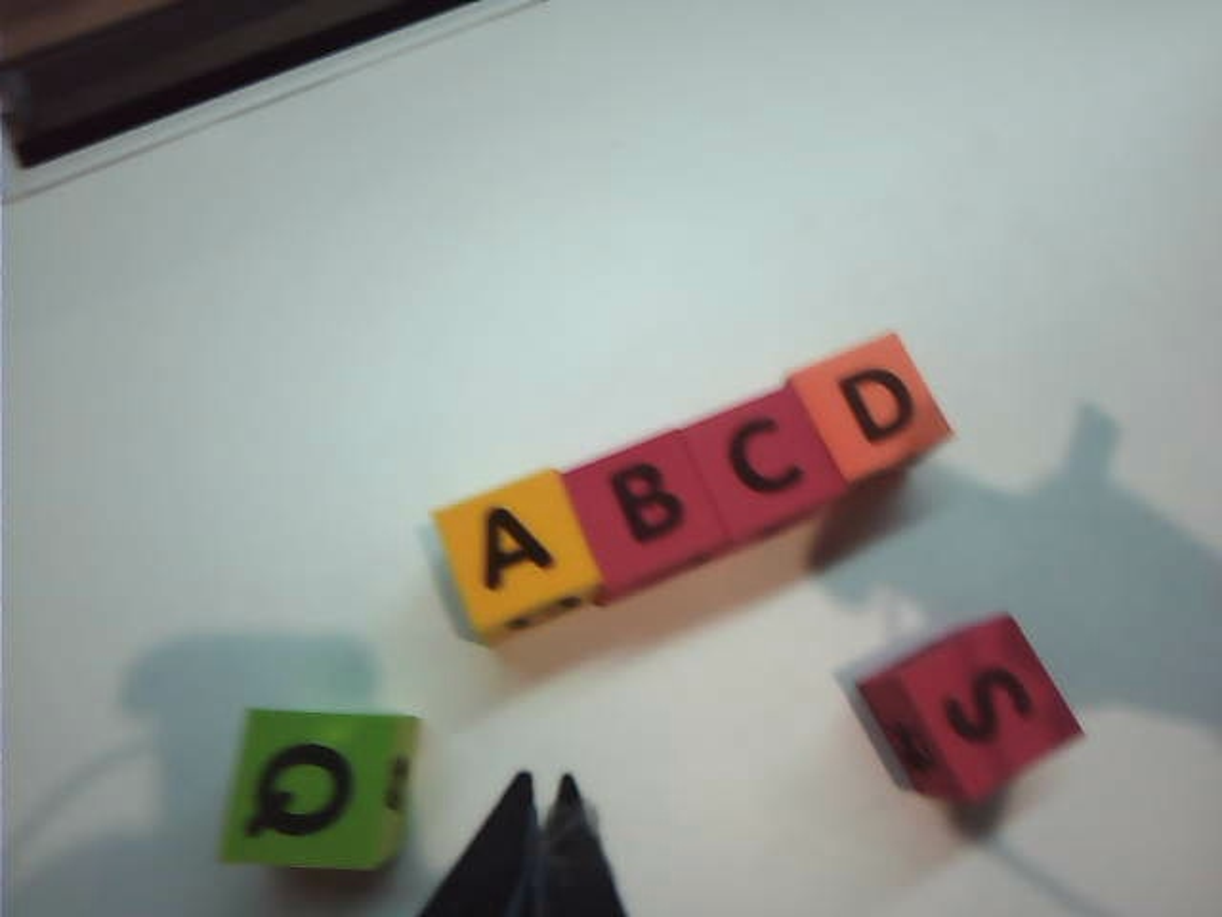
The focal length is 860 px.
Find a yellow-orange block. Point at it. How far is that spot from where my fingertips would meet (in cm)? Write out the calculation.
Where the fingertips would meet: at (542, 808), depth: about 9.5 cm
Yellow-orange block: at (524, 564), depth: about 32.3 cm
Ahead = object depth - fingertip depth = 32.3 - 9.5 = 22.8 cm
Right of the fingertips: about -2.9 cm
Down from the fingertips: about 0.1 cm
Total distance = sqrt(ahead^2 + right^2 + down^2) = sqrt(22.8^2 + (-2.9)^2 + 0.1^2) = 23.0 cm
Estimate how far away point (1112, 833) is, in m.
0.353
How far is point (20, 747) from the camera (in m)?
0.342
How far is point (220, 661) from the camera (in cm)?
35.6
